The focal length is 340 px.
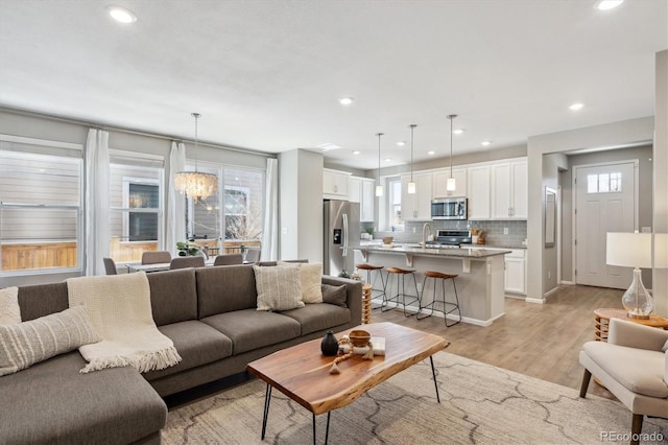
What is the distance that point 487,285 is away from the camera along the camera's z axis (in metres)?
4.29

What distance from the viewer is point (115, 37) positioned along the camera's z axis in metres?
2.54

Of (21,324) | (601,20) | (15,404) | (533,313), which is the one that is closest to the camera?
(15,404)

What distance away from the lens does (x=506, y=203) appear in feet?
20.2

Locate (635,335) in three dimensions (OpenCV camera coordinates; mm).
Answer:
(2055, 773, 2324)

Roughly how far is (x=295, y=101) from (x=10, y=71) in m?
2.64

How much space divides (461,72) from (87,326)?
3.60 meters

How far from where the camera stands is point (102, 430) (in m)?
1.50

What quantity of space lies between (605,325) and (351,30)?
10.0 feet

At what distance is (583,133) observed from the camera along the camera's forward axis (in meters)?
4.94

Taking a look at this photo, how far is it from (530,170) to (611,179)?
84.0 inches

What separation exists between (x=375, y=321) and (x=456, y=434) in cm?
240

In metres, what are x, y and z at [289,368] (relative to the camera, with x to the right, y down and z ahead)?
(-0.26, 0.84, 1.97)

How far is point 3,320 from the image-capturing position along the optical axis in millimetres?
2043

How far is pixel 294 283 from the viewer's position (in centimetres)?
331

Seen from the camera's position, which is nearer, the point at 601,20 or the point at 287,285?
the point at 601,20

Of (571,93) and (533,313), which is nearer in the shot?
(571,93)

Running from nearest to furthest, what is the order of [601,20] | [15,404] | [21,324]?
[15,404], [21,324], [601,20]

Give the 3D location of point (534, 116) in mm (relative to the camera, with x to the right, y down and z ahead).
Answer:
(2622, -1382, 4445)

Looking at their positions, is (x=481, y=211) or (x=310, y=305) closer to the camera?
(x=310, y=305)

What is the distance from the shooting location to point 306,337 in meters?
3.04

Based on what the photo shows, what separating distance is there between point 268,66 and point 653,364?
3.50 m

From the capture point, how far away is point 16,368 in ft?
5.99
